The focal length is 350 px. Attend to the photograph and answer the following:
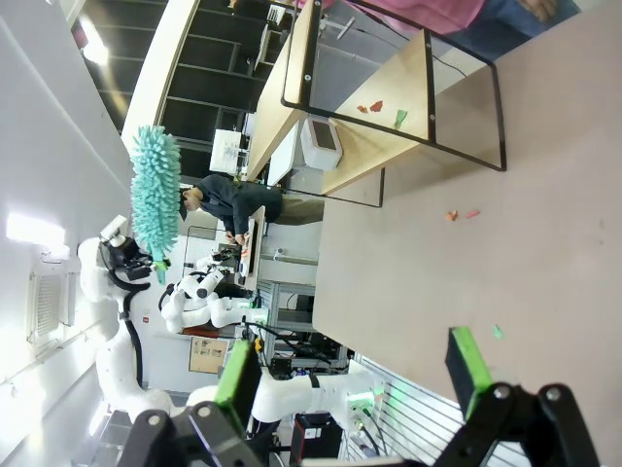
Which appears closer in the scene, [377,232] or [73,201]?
[377,232]

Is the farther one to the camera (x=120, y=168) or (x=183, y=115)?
(x=183, y=115)

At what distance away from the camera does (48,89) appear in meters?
1.992

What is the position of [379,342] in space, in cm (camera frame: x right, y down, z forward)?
(18.2, 23.9, 80.7)

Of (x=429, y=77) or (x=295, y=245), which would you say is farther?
(x=295, y=245)

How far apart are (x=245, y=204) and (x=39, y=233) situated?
175.9 cm

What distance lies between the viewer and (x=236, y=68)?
18.597ft

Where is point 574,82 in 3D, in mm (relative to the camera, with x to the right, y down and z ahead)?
(361, -213, 332)

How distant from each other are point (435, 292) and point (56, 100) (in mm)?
2985

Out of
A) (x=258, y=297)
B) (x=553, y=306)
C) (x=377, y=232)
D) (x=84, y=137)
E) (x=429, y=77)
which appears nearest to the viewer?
(x=553, y=306)

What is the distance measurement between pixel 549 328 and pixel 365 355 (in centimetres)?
54.6

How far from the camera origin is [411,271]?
0.718 meters

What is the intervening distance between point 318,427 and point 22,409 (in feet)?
7.394

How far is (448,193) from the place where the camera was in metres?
0.624

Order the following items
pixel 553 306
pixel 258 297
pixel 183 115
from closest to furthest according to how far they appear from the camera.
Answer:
pixel 553 306 → pixel 258 297 → pixel 183 115

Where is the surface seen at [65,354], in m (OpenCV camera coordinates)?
(-2.366, 1.114, 2.829)

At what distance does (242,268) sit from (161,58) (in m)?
4.649

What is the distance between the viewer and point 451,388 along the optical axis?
52.1cm

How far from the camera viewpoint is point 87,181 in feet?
10.676

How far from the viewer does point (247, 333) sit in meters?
2.429

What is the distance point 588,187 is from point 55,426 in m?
3.845

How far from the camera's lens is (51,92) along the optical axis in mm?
2061

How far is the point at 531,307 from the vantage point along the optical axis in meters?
0.392
